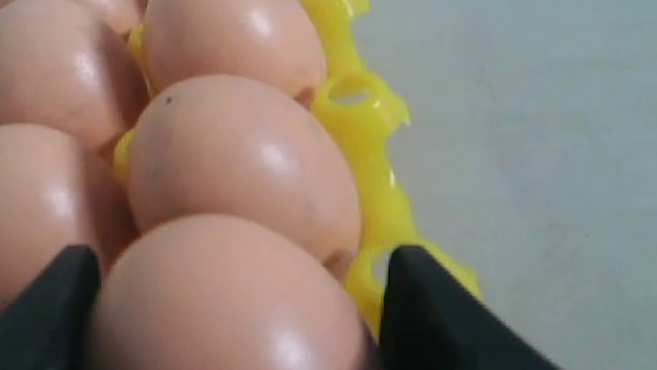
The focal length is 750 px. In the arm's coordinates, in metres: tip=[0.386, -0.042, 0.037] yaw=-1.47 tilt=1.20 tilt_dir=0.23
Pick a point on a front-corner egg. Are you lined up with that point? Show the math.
Front-corner egg: at (238, 364)
Going straight down, the gripper lands at: (246, 300)
Offset right in the image: about 0.006 m
Offset up in the image: about -0.024 m
Image right, in the arm's axes = (cos(yaw), sin(yaw)) = (cos(-1.47), sin(-1.47)) = (0.101, -0.995)
Image up, in the arm's axes = (-sin(yaw), cos(yaw)) = (0.995, 0.101)
Move = offset right * image right + offset up * image up = 0.006 * (0.101, -0.995) + (-0.024) * (0.995, 0.101) = (-0.023, -0.008) m
Target = tip + move = (0.386, -0.042) + (-0.023, -0.008) = (0.363, -0.050) m
Length of the move = sqrt((-0.023)^2 + (-0.008)^2) = 0.024 m
Lined up (within 0.02 m)? 0.024 >= 0.02, so no
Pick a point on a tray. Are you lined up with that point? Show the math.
Tray: at (352, 92)
Going straight down, the gripper lands at: (246, 300)
Offset right in the image: about 0.020 m
Offset up in the image: about 0.050 m
Image right, in the arm's axes = (cos(yaw), sin(yaw)) = (cos(-1.47), sin(-1.47)) = (0.101, -0.995)
Image up, in the arm's axes = (-sin(yaw), cos(yaw)) = (0.995, 0.101)
Move = offset right * image right + offset up * image up = 0.020 * (0.101, -0.995) + 0.050 * (0.995, 0.101) = (0.052, -0.015) m
Target = tip + move = (0.386, -0.042) + (0.052, -0.015) = (0.438, -0.057) m
Length of the move = sqrt(0.052^2 + (-0.015)^2) = 0.054 m
Lined up (within 0.02 m)? 0.054 >= 0.02, so no
